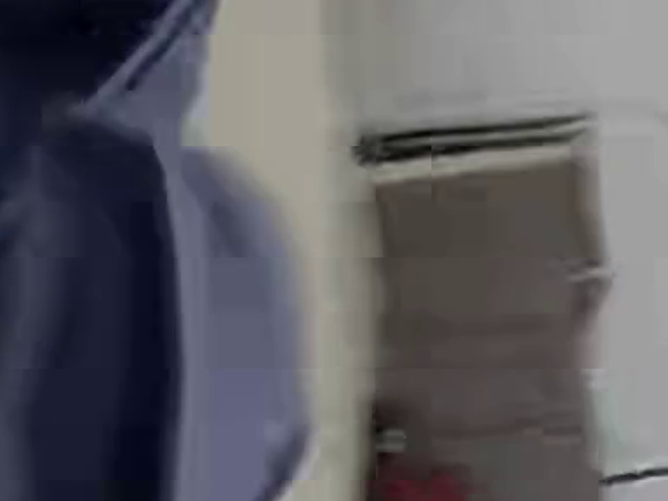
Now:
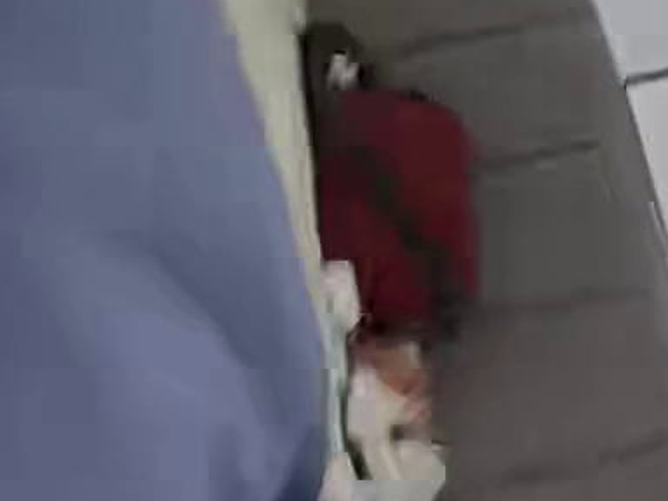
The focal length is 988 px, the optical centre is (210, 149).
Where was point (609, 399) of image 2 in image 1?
out of view
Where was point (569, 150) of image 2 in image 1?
out of view
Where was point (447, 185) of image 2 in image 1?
out of view
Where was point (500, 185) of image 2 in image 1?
out of view
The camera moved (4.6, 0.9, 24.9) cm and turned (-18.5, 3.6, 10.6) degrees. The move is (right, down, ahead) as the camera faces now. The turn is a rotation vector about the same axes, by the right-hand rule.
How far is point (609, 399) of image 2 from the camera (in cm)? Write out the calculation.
Same point in image 1: out of view, so can't triangulate
Estimated depth ≈ 91.0 cm
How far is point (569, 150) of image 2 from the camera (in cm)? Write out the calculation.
Same point in image 1: out of view, so can't triangulate
Estimated depth ≈ 101.1 cm
